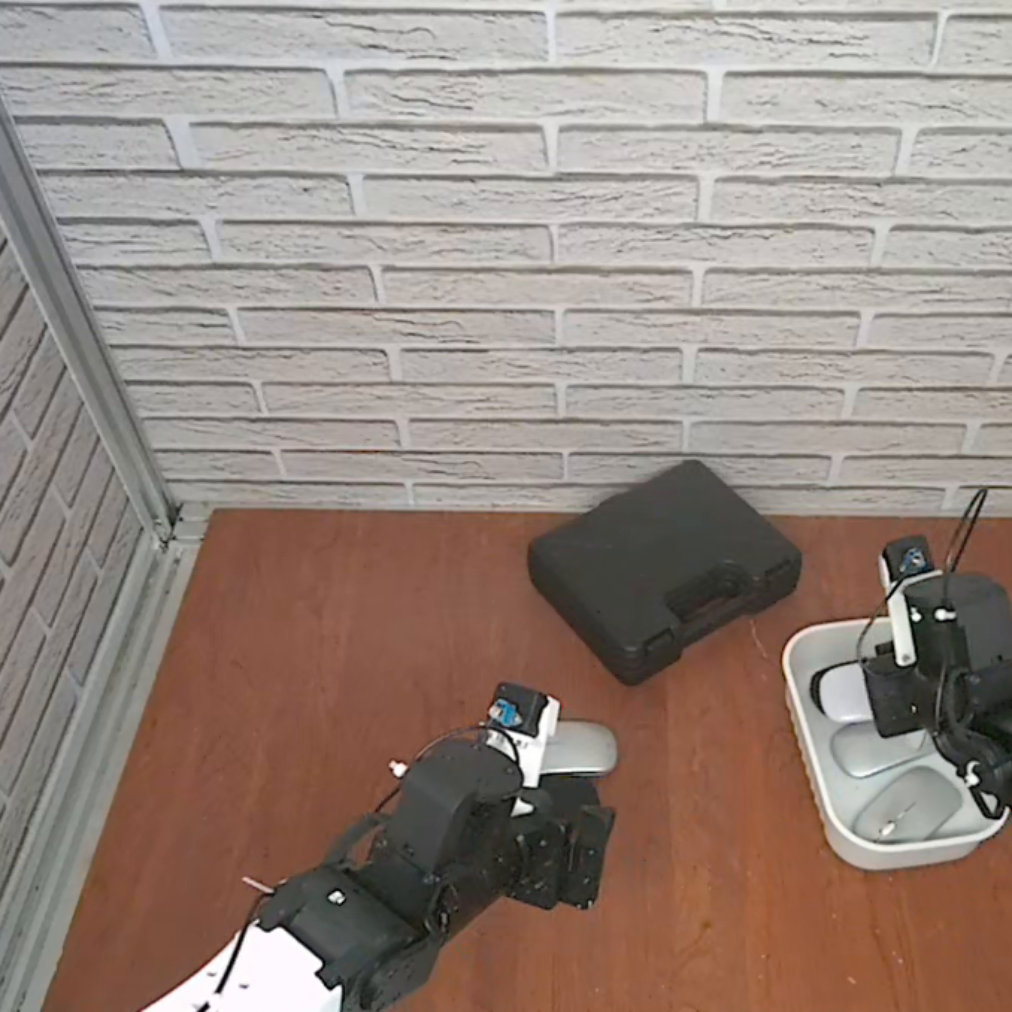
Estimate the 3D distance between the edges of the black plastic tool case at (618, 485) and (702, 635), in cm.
20.2
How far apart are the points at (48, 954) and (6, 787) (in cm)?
15.9
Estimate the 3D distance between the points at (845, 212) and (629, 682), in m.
0.49
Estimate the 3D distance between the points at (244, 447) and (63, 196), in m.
0.31
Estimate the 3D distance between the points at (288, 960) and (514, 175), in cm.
70.2
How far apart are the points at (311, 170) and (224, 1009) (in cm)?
73.4
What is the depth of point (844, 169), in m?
0.95
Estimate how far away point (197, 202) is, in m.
0.98
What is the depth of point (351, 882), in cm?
61.4
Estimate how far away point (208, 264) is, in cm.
102.8
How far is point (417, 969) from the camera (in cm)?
59.8
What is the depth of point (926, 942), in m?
0.92
